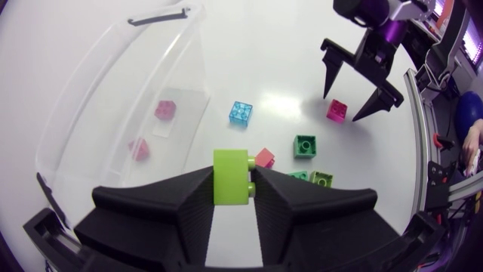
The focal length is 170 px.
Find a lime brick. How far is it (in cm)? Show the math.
Position in the image: (232, 176)
Edge pixels: (233, 149), (233, 205)
Apparent size = 205 - 149 = 56 px
True size ≈ 3.1 cm
Depth = focal length · true size / apparent size = 170 · 3.1 / 56 = 9.4 cm
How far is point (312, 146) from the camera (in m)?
0.248
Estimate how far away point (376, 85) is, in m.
0.175
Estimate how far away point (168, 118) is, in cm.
18.5
